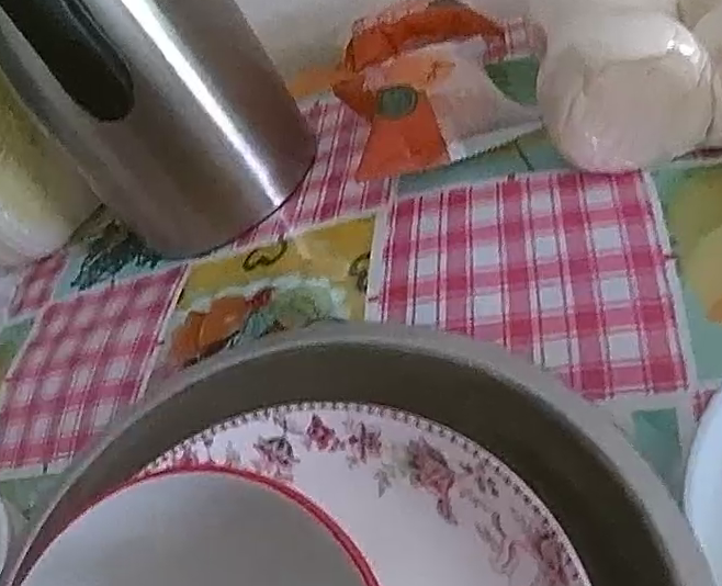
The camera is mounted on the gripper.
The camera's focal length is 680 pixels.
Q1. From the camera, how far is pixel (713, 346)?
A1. 223 mm

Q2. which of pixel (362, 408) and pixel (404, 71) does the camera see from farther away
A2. pixel (404, 71)

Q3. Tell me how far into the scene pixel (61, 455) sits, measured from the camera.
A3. 321 mm

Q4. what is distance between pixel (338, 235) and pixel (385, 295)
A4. 55 mm

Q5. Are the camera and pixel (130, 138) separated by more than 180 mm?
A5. yes

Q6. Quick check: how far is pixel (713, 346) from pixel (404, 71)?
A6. 202 mm

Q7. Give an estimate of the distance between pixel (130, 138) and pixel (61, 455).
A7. 168 mm

